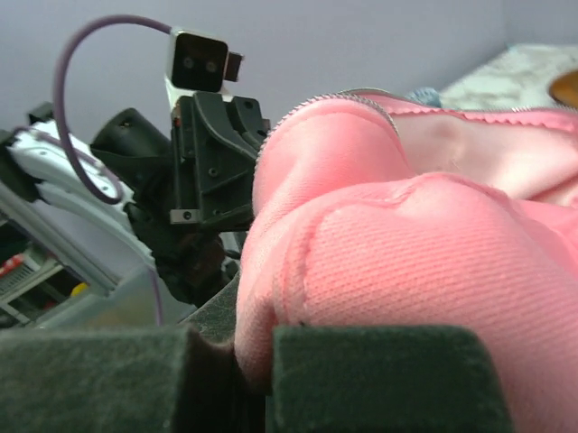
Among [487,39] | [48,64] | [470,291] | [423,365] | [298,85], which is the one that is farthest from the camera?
[487,39]

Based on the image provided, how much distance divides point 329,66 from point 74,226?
0.593 meters

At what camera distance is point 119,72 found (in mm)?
604

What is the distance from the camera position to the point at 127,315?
0.655 meters

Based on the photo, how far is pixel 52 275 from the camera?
7.218 feet

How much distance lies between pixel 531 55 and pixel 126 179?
79.5 cm

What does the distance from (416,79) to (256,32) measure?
368 millimetres

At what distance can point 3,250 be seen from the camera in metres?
1.936

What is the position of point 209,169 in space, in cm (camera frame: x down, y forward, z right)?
(-3.4, 24.2, -5.6)

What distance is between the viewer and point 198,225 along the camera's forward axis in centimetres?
24.1

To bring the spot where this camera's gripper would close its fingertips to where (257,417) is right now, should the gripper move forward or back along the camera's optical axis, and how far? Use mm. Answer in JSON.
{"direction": "back", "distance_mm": 78}

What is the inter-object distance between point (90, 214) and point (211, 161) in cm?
31.1

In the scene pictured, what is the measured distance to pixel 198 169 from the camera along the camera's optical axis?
241 millimetres

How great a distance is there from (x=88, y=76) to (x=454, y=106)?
26.31 inches

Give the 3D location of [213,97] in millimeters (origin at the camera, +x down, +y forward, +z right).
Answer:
(-87, 254, -56)

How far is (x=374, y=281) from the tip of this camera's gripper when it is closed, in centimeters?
8.9

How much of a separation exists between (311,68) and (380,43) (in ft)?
0.512

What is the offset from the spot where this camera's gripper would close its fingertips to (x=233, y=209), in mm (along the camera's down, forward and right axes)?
(-25, 73, -31)

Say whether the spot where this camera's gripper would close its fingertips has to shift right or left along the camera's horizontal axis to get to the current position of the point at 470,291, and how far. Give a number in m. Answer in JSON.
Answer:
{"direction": "right", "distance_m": 0.036}

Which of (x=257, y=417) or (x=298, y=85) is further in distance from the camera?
(x=298, y=85)

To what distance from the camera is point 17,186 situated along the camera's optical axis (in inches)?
17.75

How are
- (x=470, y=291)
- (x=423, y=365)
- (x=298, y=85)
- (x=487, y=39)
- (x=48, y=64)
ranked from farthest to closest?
(x=487, y=39) → (x=298, y=85) → (x=48, y=64) → (x=470, y=291) → (x=423, y=365)

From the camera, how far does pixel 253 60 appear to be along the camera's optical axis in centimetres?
66.0

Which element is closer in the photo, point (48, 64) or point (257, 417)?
point (257, 417)

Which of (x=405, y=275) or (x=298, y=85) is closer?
(x=405, y=275)

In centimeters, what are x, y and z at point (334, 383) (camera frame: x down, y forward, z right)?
(1.4, 3.0, 0.4)

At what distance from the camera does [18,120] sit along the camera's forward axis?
1.929ft
